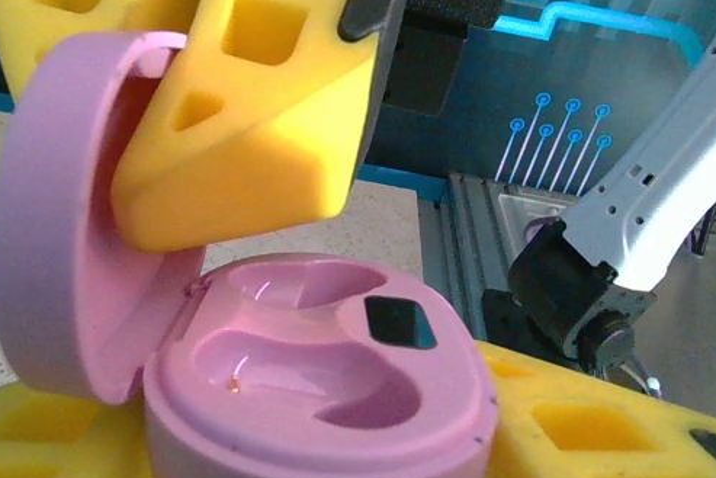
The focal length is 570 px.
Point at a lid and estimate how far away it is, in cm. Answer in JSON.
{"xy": [64, 247], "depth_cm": 4.8}
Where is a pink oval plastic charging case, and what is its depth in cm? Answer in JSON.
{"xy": [308, 382], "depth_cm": 6.6}
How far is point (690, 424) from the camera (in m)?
0.063
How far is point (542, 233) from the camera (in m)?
0.410
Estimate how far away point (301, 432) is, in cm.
5.2
